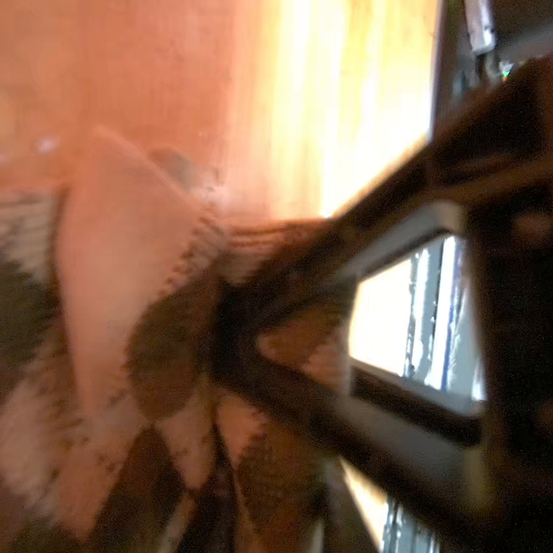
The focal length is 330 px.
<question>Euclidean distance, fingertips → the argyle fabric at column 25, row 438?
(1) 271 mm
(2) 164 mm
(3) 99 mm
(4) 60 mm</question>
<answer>(4) 60 mm</answer>
